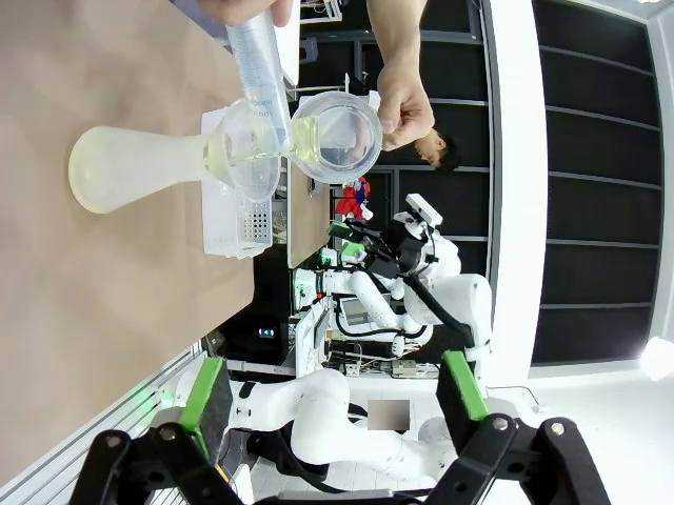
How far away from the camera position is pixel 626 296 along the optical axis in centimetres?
423.6

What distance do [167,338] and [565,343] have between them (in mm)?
5327

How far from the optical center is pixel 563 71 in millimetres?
3847

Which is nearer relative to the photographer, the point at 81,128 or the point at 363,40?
the point at 81,128

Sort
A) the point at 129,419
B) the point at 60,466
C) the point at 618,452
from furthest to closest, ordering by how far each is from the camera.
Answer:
the point at 618,452, the point at 129,419, the point at 60,466

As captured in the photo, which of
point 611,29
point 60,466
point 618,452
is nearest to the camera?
point 60,466

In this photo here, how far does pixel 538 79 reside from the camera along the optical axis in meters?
3.884

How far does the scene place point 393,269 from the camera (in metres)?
0.649

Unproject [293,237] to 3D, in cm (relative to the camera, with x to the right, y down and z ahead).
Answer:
(-20.8, -11.4, 188.6)

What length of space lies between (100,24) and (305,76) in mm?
4733

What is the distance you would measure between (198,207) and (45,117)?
1.243 feet

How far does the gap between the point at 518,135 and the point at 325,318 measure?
331.0cm

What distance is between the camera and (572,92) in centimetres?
387.9

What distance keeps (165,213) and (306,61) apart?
14.230ft

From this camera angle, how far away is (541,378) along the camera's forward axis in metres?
4.496

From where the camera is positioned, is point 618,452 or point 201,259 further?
point 618,452

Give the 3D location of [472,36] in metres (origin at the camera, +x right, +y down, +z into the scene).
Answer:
(1.844, -3.013, 4.278)

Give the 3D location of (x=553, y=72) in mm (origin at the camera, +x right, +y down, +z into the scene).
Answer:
(2779, -2398, 3875)

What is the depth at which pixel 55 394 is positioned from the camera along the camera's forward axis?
31.4 cm

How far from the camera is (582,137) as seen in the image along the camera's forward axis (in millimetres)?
3959

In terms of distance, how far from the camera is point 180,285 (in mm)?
608

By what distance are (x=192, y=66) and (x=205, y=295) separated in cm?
42.7
